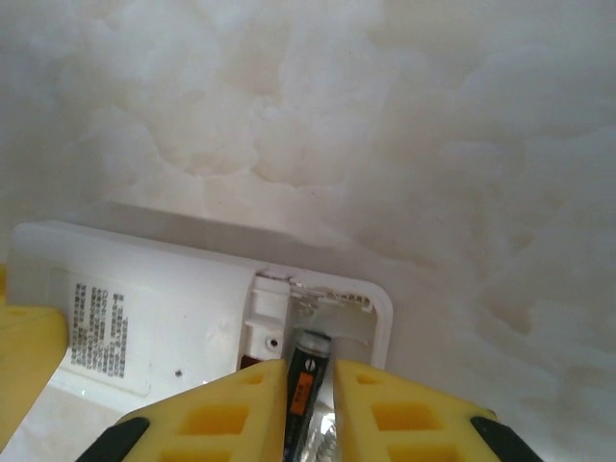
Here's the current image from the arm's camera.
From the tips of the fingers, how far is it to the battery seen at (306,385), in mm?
6mm.
